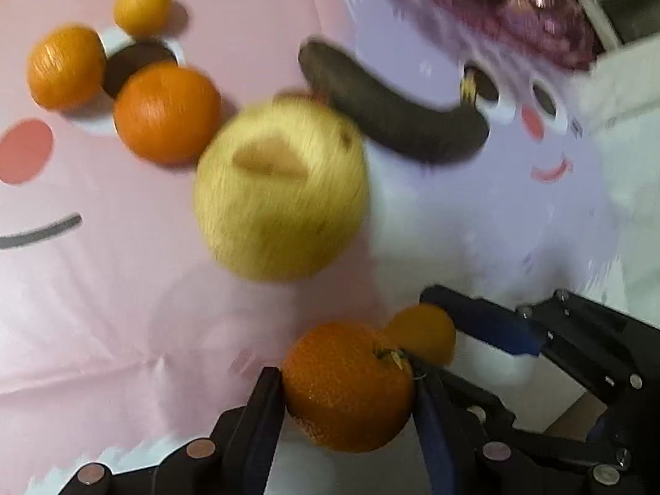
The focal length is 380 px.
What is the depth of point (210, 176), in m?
0.121
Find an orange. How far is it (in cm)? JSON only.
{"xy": [346, 378], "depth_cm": 10.4}
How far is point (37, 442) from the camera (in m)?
0.116
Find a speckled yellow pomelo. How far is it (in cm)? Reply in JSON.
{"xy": [282, 184], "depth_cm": 11.9}
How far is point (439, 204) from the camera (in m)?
0.223
